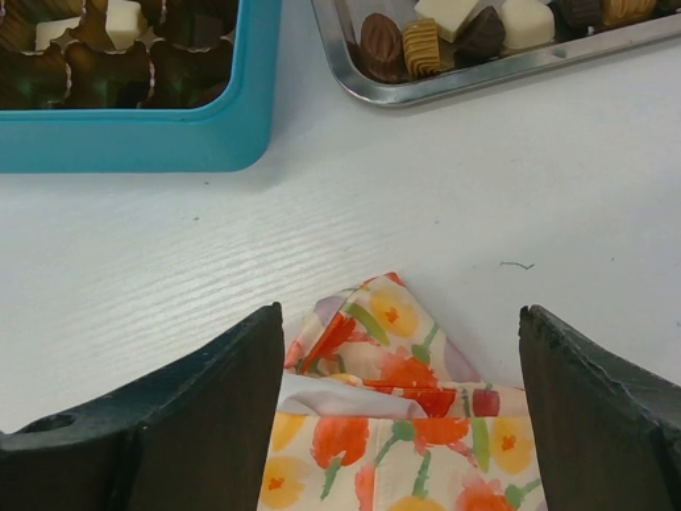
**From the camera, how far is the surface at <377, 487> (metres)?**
0.243m

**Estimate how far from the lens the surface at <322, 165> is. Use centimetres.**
31.5cm

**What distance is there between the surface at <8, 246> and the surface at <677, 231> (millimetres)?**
355mm

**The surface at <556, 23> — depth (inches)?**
12.4in

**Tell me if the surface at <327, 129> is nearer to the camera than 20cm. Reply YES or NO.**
NO

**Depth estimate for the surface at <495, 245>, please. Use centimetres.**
28.9cm

